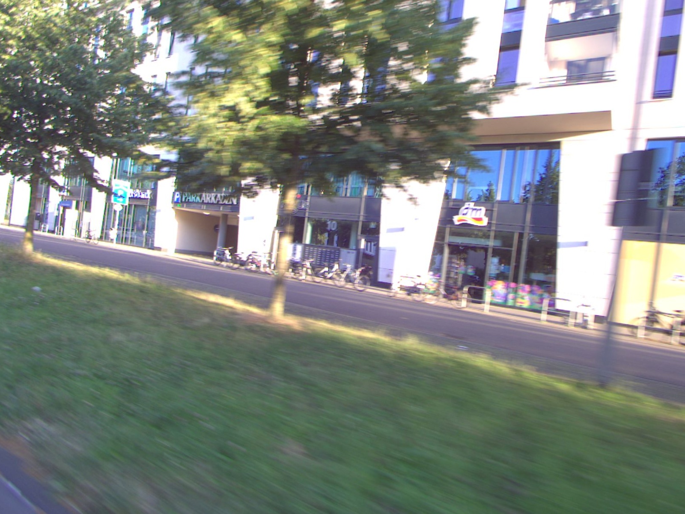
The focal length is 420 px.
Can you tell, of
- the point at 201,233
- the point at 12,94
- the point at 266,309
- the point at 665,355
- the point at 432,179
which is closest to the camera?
the point at 432,179

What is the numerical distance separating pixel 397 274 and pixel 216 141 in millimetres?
14927

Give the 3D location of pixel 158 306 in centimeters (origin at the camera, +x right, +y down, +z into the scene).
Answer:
(-342, 90, 808)

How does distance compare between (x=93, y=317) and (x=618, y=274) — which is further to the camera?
(x=93, y=317)

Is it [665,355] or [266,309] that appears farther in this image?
[665,355]

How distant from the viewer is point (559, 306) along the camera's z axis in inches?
647

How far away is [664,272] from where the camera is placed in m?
14.7

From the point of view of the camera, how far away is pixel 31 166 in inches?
529

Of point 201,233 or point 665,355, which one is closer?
point 665,355

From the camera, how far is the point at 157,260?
23.5 m

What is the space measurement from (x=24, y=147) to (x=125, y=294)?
19.4ft

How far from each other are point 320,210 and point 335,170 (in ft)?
57.0

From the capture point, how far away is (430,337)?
8813 millimetres

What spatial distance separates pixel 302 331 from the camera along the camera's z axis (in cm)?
710

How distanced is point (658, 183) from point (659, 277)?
12.6 metres

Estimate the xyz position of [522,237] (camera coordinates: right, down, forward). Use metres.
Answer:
(7.67, -0.79, 17.59)

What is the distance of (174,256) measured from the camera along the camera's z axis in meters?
27.9

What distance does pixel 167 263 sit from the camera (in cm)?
2161

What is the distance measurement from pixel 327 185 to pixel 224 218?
24.1m

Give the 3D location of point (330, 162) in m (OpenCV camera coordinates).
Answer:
(-0.18, -1.45, 6.85)

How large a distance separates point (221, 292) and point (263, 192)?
5558 mm

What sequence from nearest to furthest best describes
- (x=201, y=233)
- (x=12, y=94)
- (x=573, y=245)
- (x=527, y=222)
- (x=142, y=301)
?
1. (x=142, y=301)
2. (x=12, y=94)
3. (x=573, y=245)
4. (x=527, y=222)
5. (x=201, y=233)

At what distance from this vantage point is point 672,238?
48.0 ft
